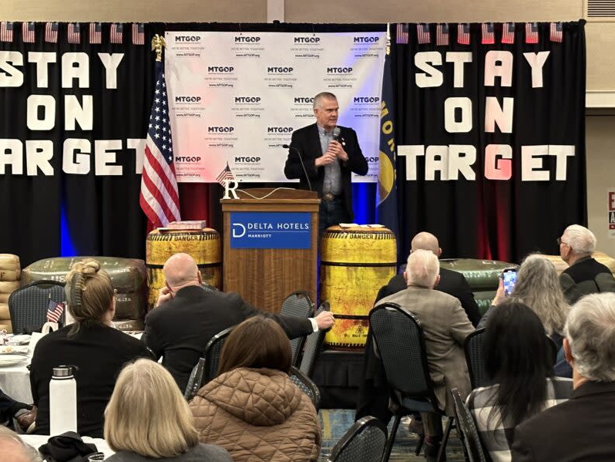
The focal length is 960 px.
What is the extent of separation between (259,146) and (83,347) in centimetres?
507

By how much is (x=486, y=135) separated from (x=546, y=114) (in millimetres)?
574

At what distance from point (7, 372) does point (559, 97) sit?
588 cm

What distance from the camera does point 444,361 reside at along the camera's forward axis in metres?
5.13

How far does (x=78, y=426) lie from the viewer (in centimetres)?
374

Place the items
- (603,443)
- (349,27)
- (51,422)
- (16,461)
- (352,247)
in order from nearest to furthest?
1. (16,461)
2. (603,443)
3. (51,422)
4. (352,247)
5. (349,27)

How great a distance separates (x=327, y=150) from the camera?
25.7 feet

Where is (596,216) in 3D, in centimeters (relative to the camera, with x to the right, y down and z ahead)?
(292, -15, 963)

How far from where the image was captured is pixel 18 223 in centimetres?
886

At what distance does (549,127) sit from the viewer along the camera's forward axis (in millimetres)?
8786

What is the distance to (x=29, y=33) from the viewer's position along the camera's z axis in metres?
8.74

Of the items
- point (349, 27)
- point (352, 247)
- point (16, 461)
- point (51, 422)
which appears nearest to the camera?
point (16, 461)

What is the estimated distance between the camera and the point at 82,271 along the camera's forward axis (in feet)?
13.4

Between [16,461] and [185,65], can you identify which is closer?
[16,461]

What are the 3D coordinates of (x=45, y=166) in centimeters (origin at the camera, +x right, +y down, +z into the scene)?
(-241, -59, 882)

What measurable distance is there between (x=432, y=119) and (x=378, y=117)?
0.54 m

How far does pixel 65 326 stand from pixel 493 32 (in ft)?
19.5

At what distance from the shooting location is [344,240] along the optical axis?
7.16 m

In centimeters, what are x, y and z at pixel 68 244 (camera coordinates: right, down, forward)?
(-222, 12, 895)

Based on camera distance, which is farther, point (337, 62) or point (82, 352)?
point (337, 62)

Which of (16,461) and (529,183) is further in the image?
(529,183)

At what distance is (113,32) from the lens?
876cm

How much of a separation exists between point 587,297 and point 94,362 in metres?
1.96
